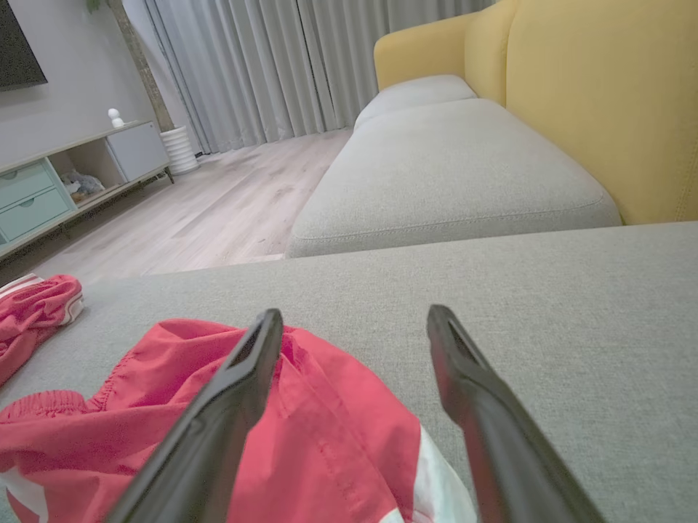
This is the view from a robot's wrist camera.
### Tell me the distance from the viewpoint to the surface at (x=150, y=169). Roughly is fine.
The z-distance from the camera to the surface at (x=150, y=169) is 2.8m.

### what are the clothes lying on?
a grey sofa seat

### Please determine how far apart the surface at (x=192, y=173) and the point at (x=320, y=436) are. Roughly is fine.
From the surface at (x=192, y=173) to the point at (x=320, y=436) it is 3.6m.

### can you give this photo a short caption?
gripper over red clothes in a living room

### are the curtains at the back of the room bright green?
no, the curtains are grey.

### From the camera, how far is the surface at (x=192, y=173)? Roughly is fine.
Measured from the camera, the surface at (x=192, y=173) is 3.3m away.

